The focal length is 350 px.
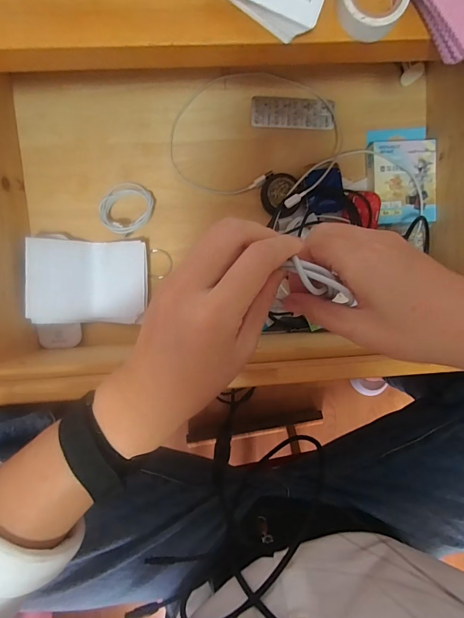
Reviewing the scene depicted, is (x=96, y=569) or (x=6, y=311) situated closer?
(x=96, y=569)

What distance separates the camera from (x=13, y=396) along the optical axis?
335 mm

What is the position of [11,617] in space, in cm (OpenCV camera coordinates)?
(-15.2, 21.4, 23.8)

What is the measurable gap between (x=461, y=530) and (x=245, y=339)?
0.358 meters

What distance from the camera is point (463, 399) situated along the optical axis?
0.372 metres

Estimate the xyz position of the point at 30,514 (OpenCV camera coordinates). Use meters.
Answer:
(-0.123, 0.127, 0.214)

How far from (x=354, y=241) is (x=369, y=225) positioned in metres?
0.260

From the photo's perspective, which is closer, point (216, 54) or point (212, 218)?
point (216, 54)

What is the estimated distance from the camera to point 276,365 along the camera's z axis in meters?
0.339

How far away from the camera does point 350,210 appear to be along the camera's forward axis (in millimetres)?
460

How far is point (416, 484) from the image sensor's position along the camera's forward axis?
38.0 centimetres

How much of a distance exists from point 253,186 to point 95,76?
0.247 m

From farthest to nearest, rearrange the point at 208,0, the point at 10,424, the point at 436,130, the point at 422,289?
the point at 436,130 → the point at 10,424 → the point at 208,0 → the point at 422,289

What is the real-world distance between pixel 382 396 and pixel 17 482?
736mm

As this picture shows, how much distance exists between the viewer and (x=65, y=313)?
470 mm

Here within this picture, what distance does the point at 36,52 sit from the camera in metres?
0.292

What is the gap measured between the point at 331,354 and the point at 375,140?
0.321 m

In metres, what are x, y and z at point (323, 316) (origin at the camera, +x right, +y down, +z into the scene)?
(0.064, 0.006, 0.239)

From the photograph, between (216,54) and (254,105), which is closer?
(216,54)

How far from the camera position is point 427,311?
0.191 meters

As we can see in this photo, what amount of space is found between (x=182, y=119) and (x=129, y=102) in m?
0.071

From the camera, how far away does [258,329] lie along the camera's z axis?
22.5 centimetres

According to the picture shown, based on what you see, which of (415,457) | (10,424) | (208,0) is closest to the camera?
(208,0)
